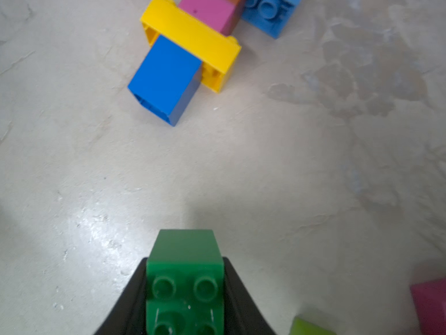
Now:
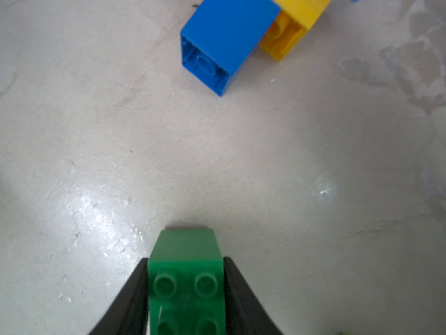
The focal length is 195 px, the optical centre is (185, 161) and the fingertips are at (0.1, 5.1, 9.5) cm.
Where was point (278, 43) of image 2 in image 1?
[212, 81]
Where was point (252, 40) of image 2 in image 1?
[182, 86]
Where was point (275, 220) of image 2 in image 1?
[228, 224]
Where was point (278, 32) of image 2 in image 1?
[210, 74]
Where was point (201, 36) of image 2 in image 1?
[144, 89]
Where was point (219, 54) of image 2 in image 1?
[159, 101]
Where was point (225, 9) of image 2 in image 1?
[159, 67]
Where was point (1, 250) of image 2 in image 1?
[5, 270]
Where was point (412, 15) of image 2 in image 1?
[324, 44]
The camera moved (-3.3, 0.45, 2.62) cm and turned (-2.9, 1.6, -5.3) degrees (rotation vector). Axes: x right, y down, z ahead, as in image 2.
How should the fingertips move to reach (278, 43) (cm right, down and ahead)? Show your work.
Same point in image 1: (212, 81)
Lens distortion: small
Corrected for the turn = (212, 81) rotated by (2.9, -1.6, 5.3) degrees = (215, 72)
Disparity in x = 215 - 278 = -63 px
Pixels from centre = 215 - 185 = 30 px
Depth = (focal length * move right - pixels from centre * move ahead) / disparity = (195 * (-3.3) - 30 * 2.62) / (-63) = (-643.5 - 78.6) / (-63) = -722.1 / (-63) = 11.5 cm
Right of the camera ≈ 5.5 cm
Down from the camera ≈ -6.5 cm
Offset = (right, down, depth) - fingertips = (5.5, -6.5, 11.5) - (0.1, 5.1, 9.5) = (5.4, -11.6, 2.0) cm
Is that point where the fingertips would close? no
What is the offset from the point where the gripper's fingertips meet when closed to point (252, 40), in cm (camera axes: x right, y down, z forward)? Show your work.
Same point in image 1: (182, 86)
Lens distortion: small
Corrected for the turn = (182, 86) rotated by (2.9, -1.6, 5.3) degrees = (184, 74)
Disparity in x = 184 - 252 = -68 px
Pixels from centre = 184 - 185 = -1 px
Depth = (focal length * move right - pixels from centre * move ahead) / disparity = (195 * (-3.3) - (-1) * 2.62) / (-68) = (-643.5 - (-2.62)) / (-68) = -640.88 / (-68) = 9.4 cm
Right of the camera ≈ 3.3 cm
Down from the camera ≈ -5.4 cm
Offset = (right, down, depth) - fingertips = (3.3, -5.4, 9.4) - (0.1, 5.1, 9.5) = (3.2, -10.5, -0.1) cm
Is that point where the fingertips would close? no
